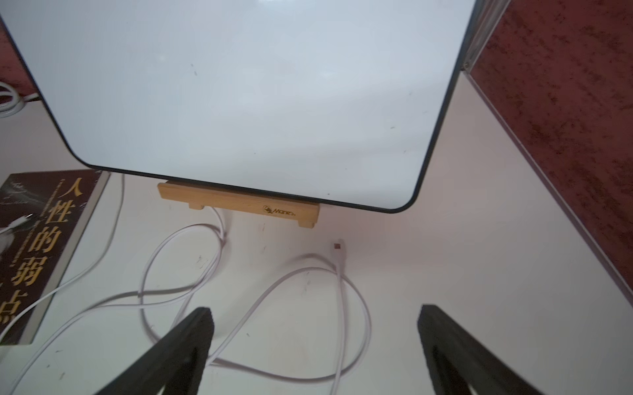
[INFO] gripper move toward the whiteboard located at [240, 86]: left by 6.8 cm / up by 8.0 cm / forward by 15.9 cm
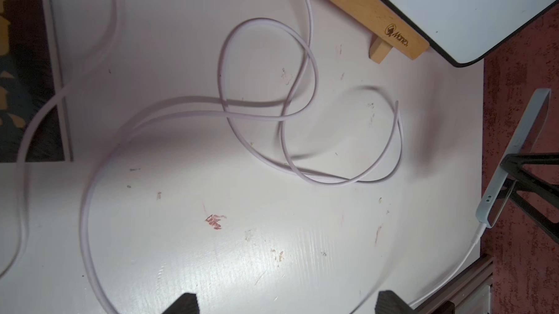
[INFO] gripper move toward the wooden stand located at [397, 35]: right by 11.3 cm / up by 12.0 cm / forward by 19.3 cm
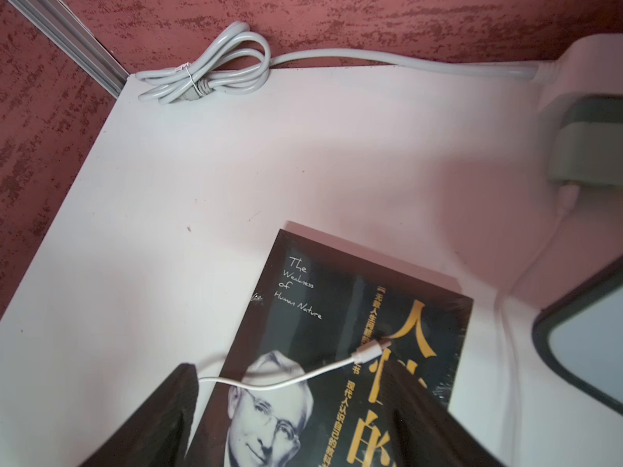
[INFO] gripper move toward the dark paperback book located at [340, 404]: right by 3.5 cm / down by 8.5 cm / forward by 4.4 cm
